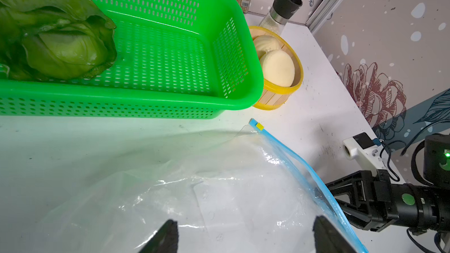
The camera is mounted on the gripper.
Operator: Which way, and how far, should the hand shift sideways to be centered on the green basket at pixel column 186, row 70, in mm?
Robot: 105 mm left, approximately.
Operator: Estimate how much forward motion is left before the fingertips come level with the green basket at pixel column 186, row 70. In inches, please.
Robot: The green basket at pixel column 186, row 70: 11.5 in.
